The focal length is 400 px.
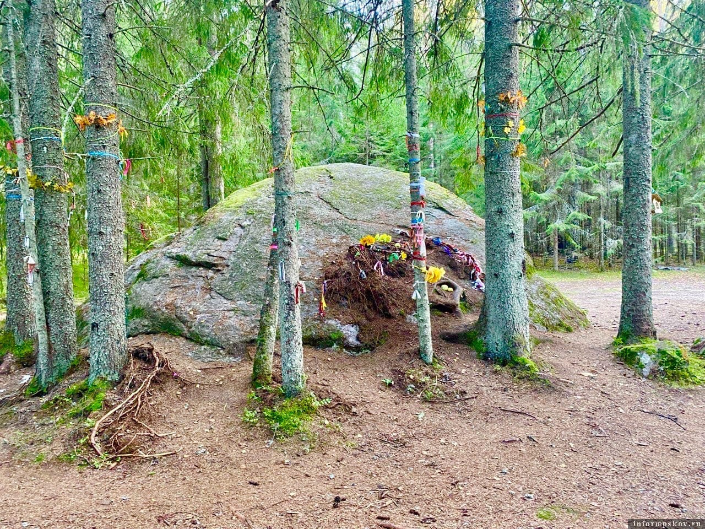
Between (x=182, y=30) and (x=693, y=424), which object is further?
(x=182, y=30)

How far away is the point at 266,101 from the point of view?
530 centimetres

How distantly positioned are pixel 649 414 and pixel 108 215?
18.6ft

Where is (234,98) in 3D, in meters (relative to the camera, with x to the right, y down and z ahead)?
(-1.54, -2.17, 5.23)

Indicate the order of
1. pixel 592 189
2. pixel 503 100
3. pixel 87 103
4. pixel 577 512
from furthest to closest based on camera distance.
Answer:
pixel 592 189 → pixel 503 100 → pixel 87 103 → pixel 577 512

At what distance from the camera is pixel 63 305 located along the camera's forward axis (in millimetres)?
4477

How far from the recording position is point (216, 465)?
3168 millimetres

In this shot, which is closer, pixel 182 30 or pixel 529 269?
pixel 182 30

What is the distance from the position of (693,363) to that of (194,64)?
24.1 ft

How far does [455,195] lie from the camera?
865cm

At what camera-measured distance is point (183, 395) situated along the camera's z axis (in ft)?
13.8

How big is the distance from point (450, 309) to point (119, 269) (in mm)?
4222

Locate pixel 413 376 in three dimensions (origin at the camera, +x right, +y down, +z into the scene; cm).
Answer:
(69, 125, 451)

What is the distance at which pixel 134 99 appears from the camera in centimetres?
549

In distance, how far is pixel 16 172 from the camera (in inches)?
185

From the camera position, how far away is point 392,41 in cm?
548

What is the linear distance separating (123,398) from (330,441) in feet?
6.60

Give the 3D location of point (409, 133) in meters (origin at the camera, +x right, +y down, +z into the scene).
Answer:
(0.66, -1.51, 4.64)

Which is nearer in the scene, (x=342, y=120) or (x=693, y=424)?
(x=693, y=424)

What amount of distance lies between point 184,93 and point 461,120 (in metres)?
4.04

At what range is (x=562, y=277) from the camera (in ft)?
60.0

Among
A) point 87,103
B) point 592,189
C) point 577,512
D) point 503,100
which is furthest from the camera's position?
point 592,189

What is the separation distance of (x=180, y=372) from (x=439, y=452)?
9.75ft
